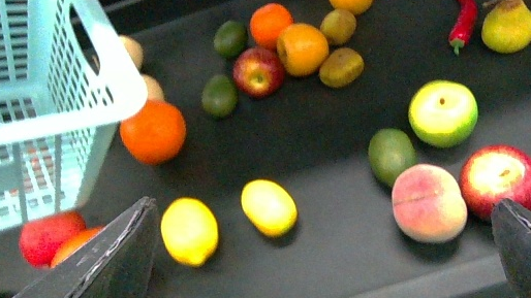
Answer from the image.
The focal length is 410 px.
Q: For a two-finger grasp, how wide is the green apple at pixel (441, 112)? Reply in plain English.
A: I'd estimate 8.2 cm.
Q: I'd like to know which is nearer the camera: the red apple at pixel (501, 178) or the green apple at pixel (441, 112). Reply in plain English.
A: The red apple.
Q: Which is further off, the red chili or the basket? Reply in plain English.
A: The red chili sits farther back.
